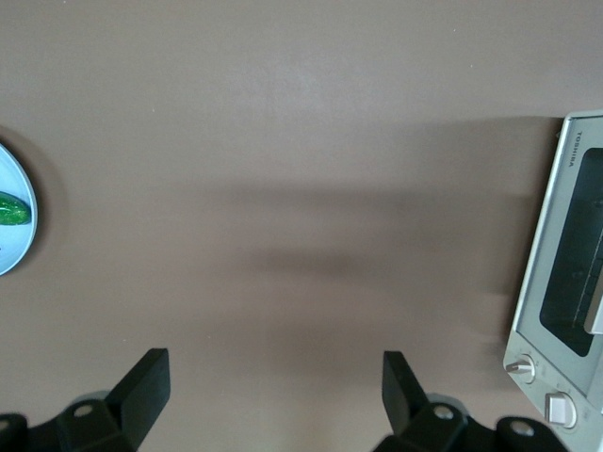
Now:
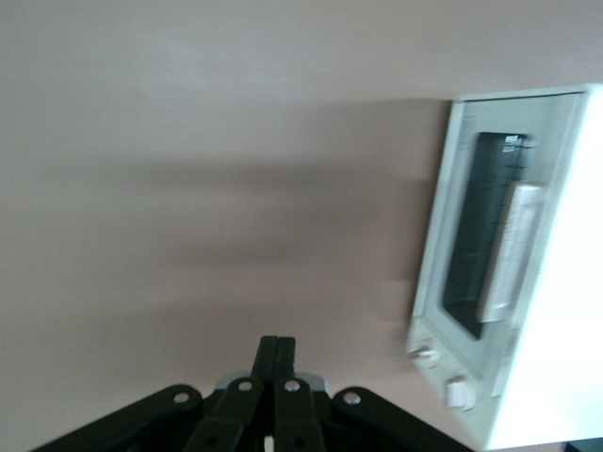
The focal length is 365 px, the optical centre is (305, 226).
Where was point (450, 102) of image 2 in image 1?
[561, 119]
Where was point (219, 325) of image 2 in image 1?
[322, 318]
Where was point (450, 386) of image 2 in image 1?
[552, 402]
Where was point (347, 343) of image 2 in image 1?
[440, 350]
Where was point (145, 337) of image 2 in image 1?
[260, 322]
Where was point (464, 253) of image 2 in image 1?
[570, 269]
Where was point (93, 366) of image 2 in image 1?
[218, 341]
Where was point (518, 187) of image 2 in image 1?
out of view
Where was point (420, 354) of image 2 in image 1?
[518, 368]
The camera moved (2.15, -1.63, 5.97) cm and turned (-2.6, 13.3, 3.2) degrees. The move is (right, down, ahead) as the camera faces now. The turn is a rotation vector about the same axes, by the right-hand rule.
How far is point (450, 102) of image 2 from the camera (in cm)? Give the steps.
Match in image 1: (561, 119)
Lens distortion: small
Without the rotation = (561, 119) rotated by (2.6, -13.3, -3.2) degrees = (447, 104)
Shift in x = 447 - 450 = -3 px, too small to triangulate
Estimated depth ≈ 47.1 cm
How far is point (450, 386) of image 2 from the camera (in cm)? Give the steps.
Match in image 1: (552, 402)
Lens distortion: small
Without the rotation = (552, 402) rotated by (2.6, -13.3, -3.2) degrees = (448, 353)
Shift in y = 353 - 386 = -33 px
Pixels from centre = 353 - 226 = 127 px
Depth = (focal length * move down - pixels from centre * move ahead) / shift = (365 * (-1.63) - 127 * 5.97) / (-33) = (-594.95 - 758.19) / (-33) = -1353.14 / (-33) = 41.0 cm
